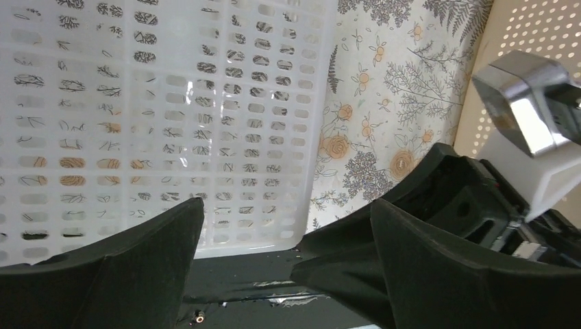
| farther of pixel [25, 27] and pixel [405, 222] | pixel [25, 27] |
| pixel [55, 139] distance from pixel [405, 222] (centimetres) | 26 |
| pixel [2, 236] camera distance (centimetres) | 22 |
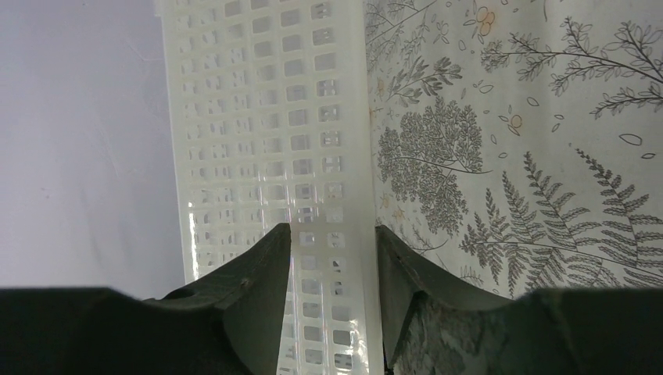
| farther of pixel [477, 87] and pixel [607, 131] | pixel [477, 87] |
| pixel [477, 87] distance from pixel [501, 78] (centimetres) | 2 |
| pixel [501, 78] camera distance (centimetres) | 20 |
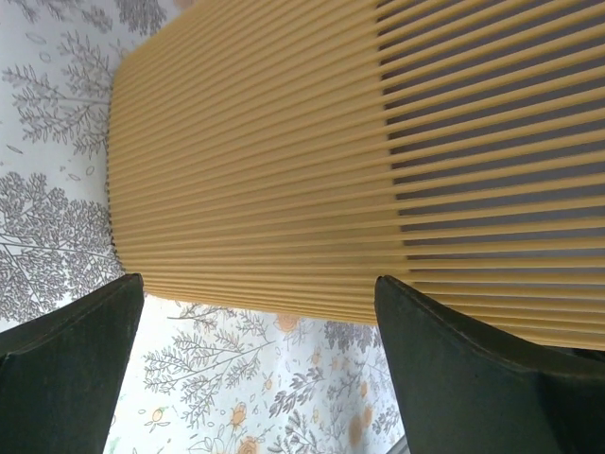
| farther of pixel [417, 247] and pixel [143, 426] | pixel [143, 426] |
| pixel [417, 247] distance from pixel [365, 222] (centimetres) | 2 |
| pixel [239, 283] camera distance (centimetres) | 21 |
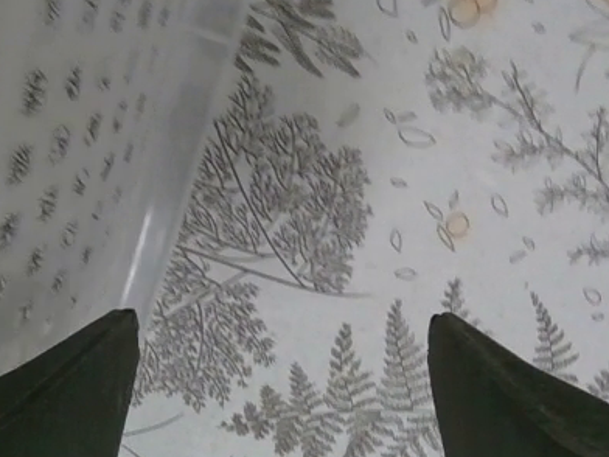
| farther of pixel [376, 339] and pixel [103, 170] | pixel [376, 339] |
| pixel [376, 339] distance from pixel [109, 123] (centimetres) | 11 |
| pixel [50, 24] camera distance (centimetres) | 16 |
